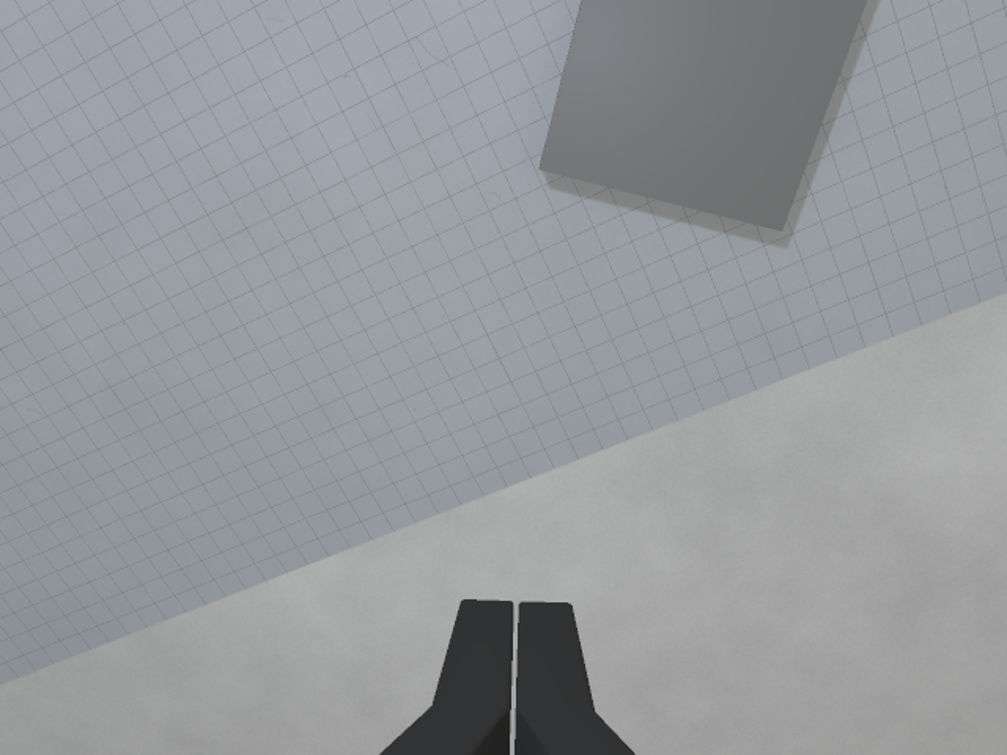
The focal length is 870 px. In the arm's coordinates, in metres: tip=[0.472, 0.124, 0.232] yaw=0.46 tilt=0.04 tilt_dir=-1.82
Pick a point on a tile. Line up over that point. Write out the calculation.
Tile: pixel (699, 99)
Going straight down, the gripper lands at: (535, 345)
Offset right in the image ≈ 0.040 m
Offset up in the image ≈ 0.072 m
Image right, in the arm's axes = (cos(yaw), sin(yaw)) = (cos(0.46), sin(0.46)) = (0.896, 0.444)
Image up, in the arm's axes = (-sin(yaw), cos(yaw)) = (-0.444, 0.896)
Move = offset right · image right + offset up · image up = 0.040 · (0.896, 0.444) + 0.072 · (-0.444, 0.896) = (0.004, 0.082) m
Goal = tip + move = (0.472, 0.124) + (0.004, 0.082) = (0.476, 0.206) m
Distance to move = √(0.004² + 0.082²) = 0.082 m
Lined up already (within 0.02 m)? 0.082 ≥ 0.02, so no
